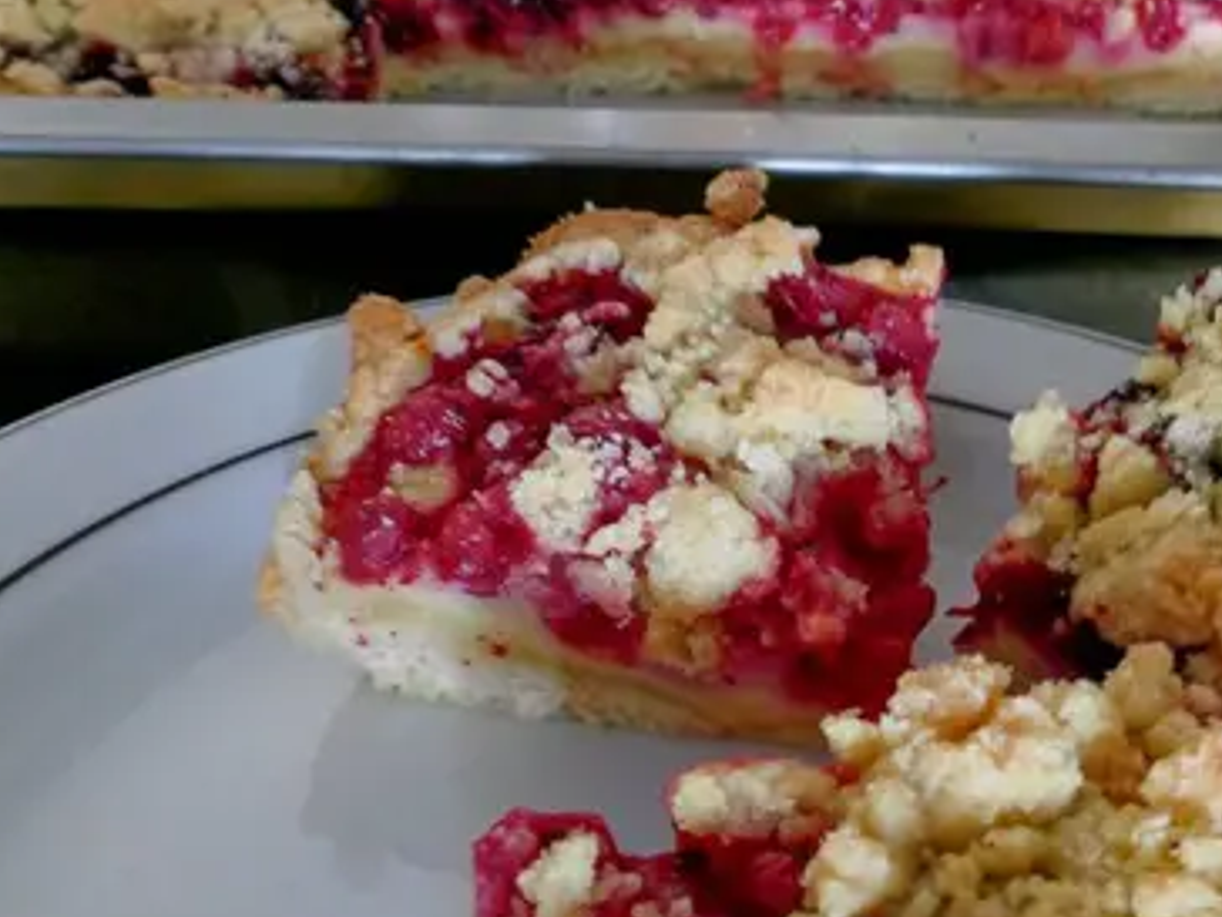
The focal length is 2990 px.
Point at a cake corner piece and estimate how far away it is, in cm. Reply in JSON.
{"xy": [632, 482], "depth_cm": 32.9}
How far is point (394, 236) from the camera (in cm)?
39.6
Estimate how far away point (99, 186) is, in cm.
38.8
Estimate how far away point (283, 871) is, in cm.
32.2
